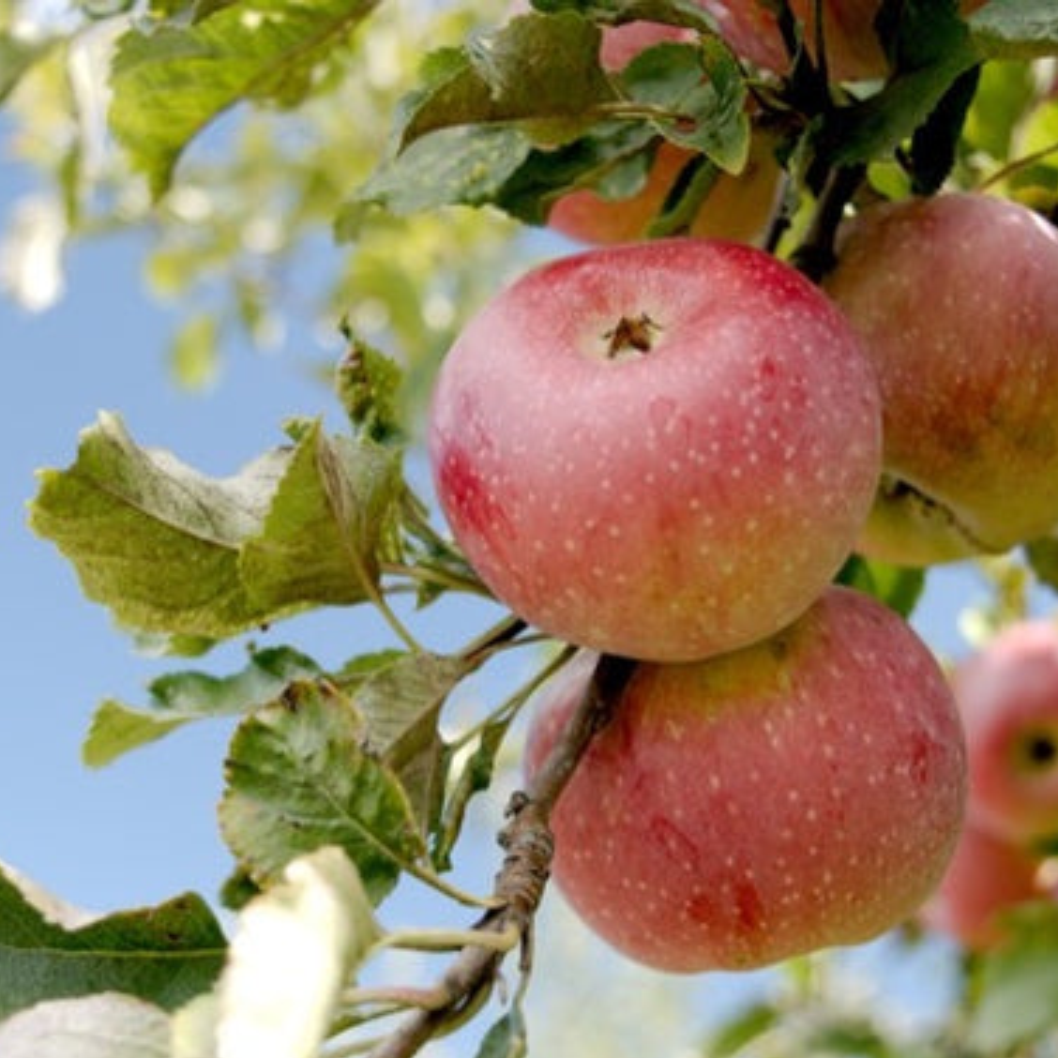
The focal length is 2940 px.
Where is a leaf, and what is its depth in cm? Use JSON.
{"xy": [15, 949], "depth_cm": 48.4}
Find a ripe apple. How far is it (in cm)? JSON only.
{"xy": [657, 448], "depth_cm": 50.0}
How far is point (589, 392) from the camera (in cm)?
50.7
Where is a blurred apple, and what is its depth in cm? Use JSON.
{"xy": [763, 792], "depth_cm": 54.1}
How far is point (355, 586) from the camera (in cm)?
53.6
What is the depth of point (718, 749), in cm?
54.0
